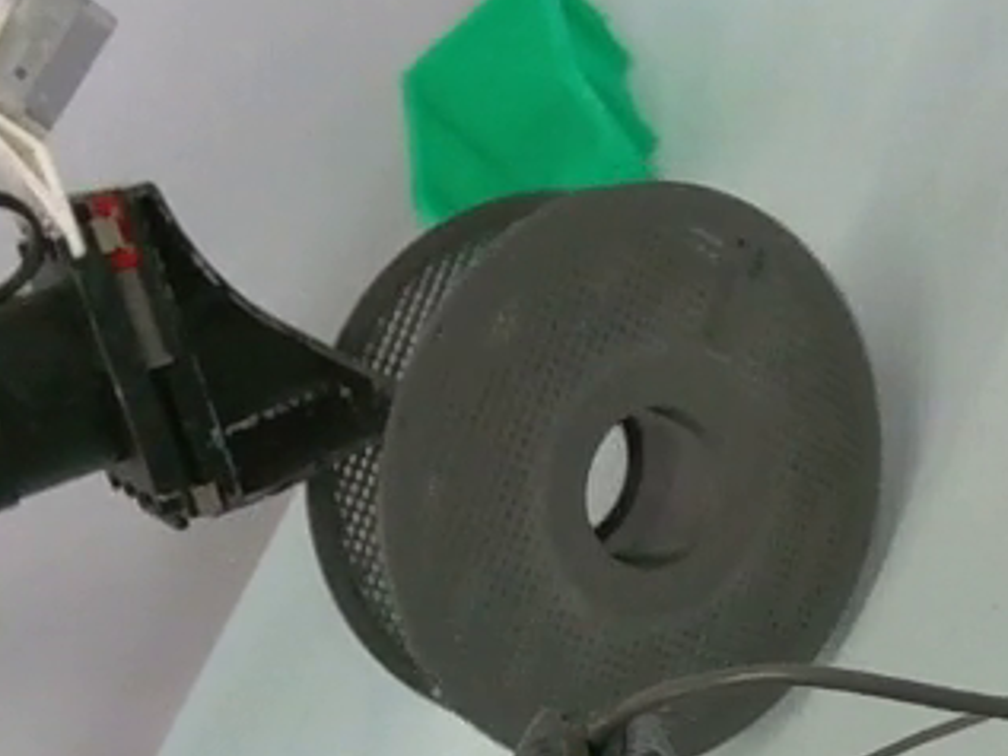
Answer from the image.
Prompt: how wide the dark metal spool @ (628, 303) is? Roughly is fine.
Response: 8 in

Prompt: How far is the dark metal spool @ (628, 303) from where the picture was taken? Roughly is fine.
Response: 17 in

